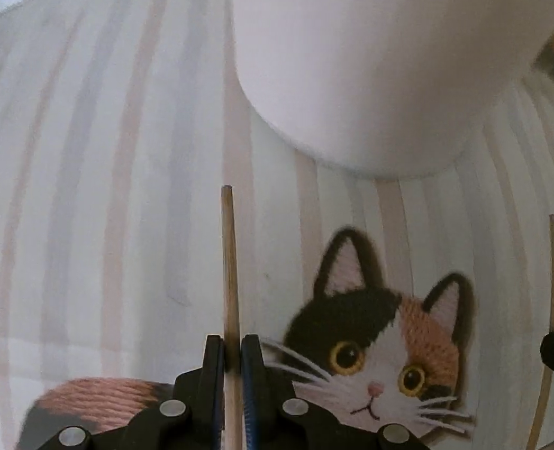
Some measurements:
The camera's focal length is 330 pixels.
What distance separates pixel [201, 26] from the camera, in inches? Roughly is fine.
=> It's 8 in away.
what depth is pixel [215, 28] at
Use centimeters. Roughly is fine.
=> The camera is 20 cm from pixel [215, 28].
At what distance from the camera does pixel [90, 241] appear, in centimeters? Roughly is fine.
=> 15 cm from the camera.
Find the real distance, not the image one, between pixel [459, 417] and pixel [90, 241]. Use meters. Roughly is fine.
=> The distance is about 0.22 m.
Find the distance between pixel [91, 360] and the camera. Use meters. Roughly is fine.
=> About 0.13 m from the camera.
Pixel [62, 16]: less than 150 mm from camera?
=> no
